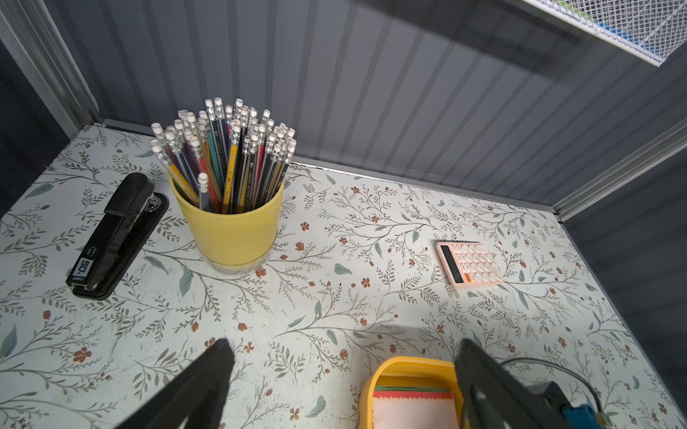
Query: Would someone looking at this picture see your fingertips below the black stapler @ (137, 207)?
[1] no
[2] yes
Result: [2] yes
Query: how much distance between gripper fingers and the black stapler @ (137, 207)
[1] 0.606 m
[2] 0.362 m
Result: [2] 0.362 m
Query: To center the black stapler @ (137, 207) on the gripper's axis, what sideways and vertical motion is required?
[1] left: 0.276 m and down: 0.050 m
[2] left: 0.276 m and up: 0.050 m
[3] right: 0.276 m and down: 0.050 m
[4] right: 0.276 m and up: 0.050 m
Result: [1] left: 0.276 m and down: 0.050 m
